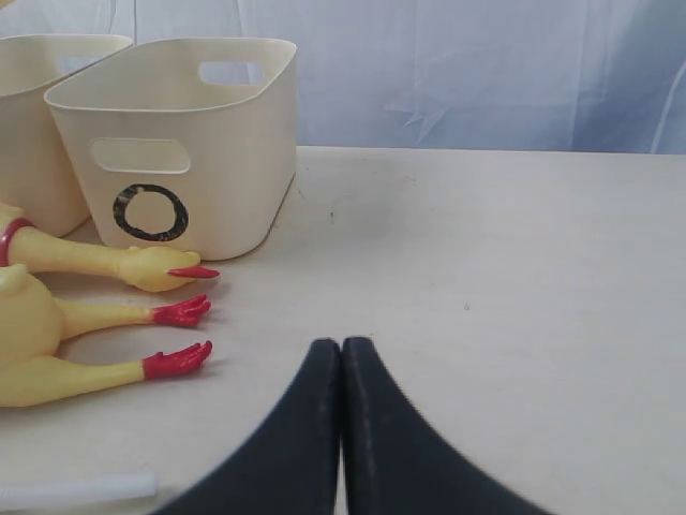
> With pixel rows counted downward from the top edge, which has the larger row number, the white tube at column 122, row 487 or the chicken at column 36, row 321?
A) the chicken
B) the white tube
B
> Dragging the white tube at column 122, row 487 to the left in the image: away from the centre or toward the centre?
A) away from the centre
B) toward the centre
A
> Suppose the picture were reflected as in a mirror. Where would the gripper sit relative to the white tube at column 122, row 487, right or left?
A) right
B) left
B
